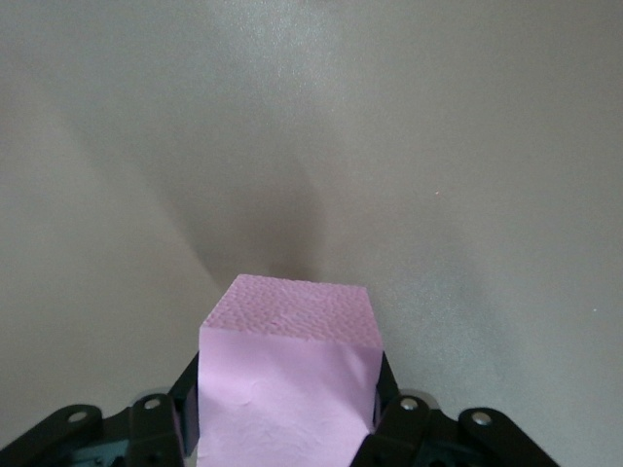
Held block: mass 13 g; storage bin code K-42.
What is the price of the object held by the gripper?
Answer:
The photo cannot tell.
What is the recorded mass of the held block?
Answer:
The recorded mass of the held block is 13 g.
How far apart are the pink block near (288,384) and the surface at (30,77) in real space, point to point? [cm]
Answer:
approximately 23.1 cm
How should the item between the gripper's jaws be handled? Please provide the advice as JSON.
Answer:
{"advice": ["Grip it evenly from both sides", "Use only gentle pressure to avoid denting it", "Lower it slowly before opening the jaws"]}
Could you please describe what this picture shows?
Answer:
The picture shows a pink block with a textured face held between the black jaws of a gripper, above a plain greyish surface.
